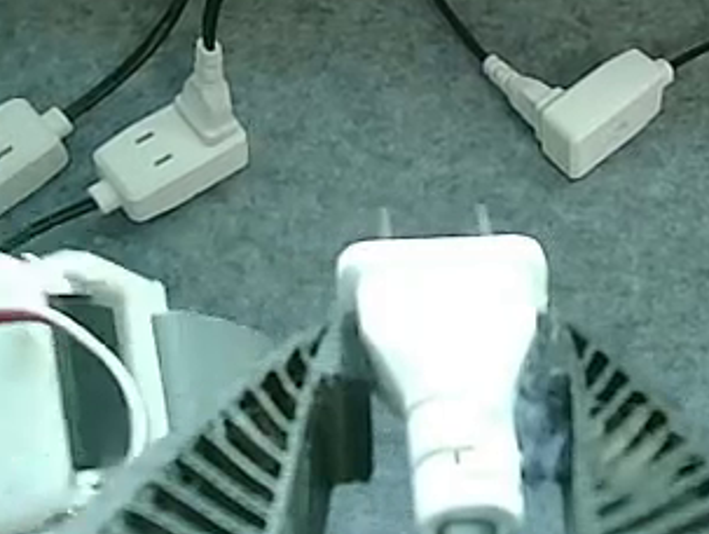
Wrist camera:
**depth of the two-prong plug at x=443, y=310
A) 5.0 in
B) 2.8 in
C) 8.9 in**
A)

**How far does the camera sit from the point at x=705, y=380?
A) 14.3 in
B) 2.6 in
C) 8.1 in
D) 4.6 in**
A)

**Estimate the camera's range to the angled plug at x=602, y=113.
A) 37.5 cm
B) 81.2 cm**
A)

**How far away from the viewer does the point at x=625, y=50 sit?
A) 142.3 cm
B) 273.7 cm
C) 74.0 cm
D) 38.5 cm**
D)

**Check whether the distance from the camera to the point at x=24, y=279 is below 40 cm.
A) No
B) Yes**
B)

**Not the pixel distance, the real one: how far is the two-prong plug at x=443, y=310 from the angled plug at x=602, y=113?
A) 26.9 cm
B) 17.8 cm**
A)

